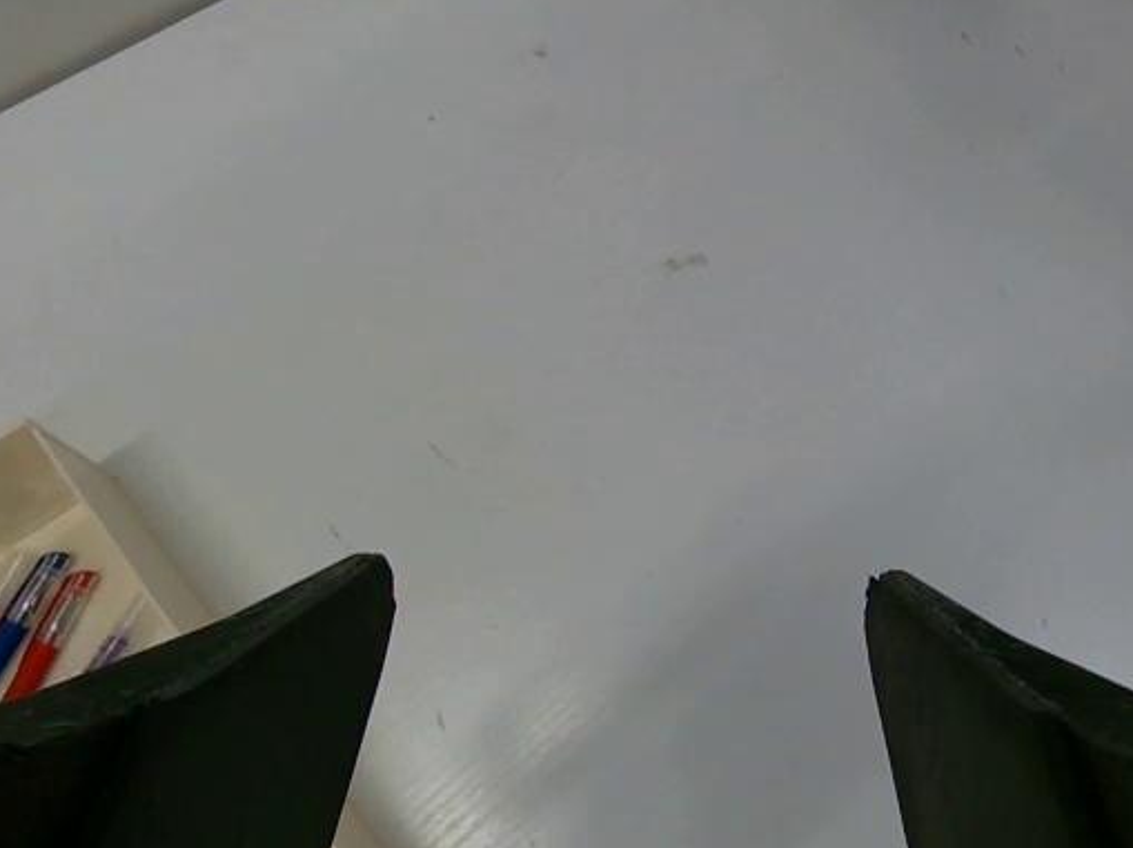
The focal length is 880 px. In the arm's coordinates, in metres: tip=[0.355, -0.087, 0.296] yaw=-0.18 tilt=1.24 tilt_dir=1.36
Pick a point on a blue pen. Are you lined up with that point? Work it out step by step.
Blue pen: at (27, 604)
Spot straight below the gripper: (598, 726)
Error right in the picture ~ -0.266 m
Error up in the picture ~ 0.048 m
Picture right, in the arm's axes = (cos(yaw), sin(yaw)) = (cos(-0.18), sin(-0.18)) = (0.984, -0.179)
Picture up, in the arm's axes = (-sin(yaw), cos(yaw)) = (0.179, 0.984)
Move = error right * picture right + error up * picture up = -0.266 * (0.984, -0.179) + 0.048 * (0.179, 0.984) = (-0.253, 0.095) m
Goal = tip + move = (0.355, -0.087) + (-0.253, 0.095) = (0.102, 0.008) m
Distance to move = sqrt((-0.253)**2 + 0.095**2) = 0.270 m
Lined up (within 0.02 m)? 0.270 >= 0.02, so no
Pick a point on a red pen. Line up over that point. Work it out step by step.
Red pen: at (76, 588)
Spot straight below the gripper: (598, 726)
Error right in the picture ~ -0.248 m
Error up in the picture ~ 0.056 m
Picture right, in the arm's axes = (cos(yaw), sin(yaw)) = (cos(-0.18), sin(-0.18)) = (0.984, -0.179)
Picture up, in the arm's axes = (-sin(yaw), cos(yaw)) = (0.179, 0.984)
Move = error right * picture right + error up * picture up = -0.248 * (0.984, -0.179) + 0.056 * (0.179, 0.984) = (-0.234, 0.099) m
Goal = tip + move = (0.355, -0.087) + (-0.234, 0.099) = (0.121, 0.012) m
Distance to move = sqrt((-0.234)**2 + 0.099**2) = 0.254 m
Lined up before the move (within 0.02 m)? 0.254 >= 0.02, so no
